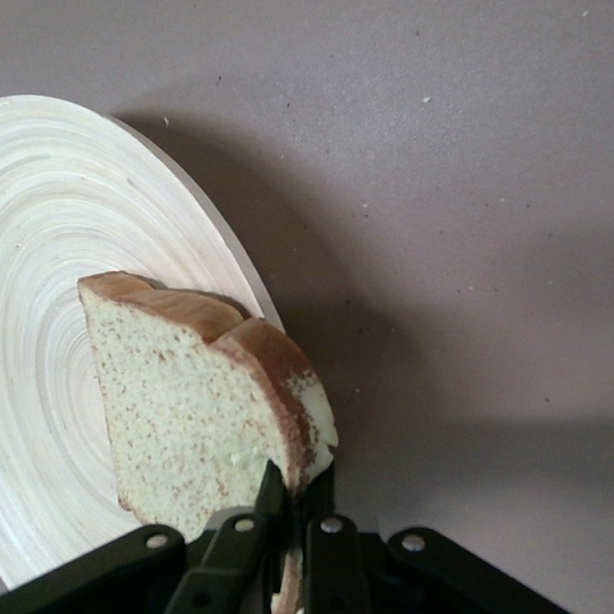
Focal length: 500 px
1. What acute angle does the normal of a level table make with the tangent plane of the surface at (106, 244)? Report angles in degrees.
73°.
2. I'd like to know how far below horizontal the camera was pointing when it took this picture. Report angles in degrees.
59°.
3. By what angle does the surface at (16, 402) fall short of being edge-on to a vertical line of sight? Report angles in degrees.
81°.
